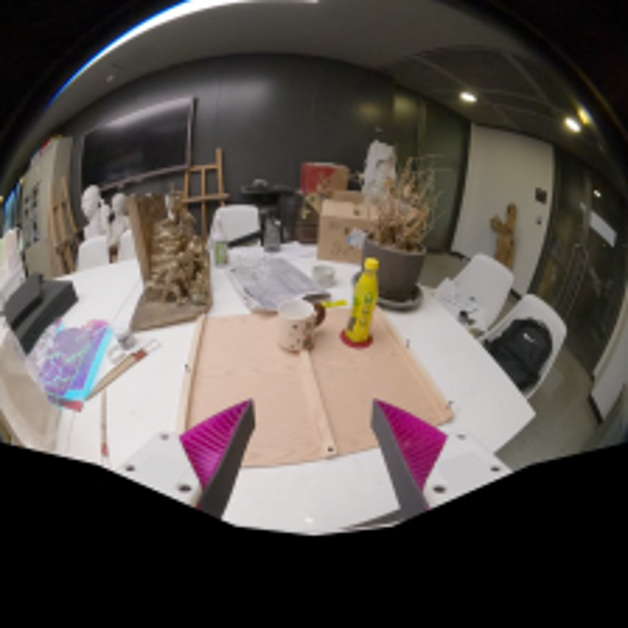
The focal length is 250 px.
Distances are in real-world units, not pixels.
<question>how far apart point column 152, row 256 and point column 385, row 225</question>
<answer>0.789 meters</answer>
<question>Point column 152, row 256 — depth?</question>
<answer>0.684 meters</answer>
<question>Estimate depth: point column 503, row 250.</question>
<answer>2.605 meters</answer>
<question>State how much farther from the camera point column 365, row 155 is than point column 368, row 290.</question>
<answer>1.831 meters</answer>
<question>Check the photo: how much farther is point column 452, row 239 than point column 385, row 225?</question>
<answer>3.030 meters</answer>
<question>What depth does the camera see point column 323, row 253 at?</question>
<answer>1.113 meters</answer>
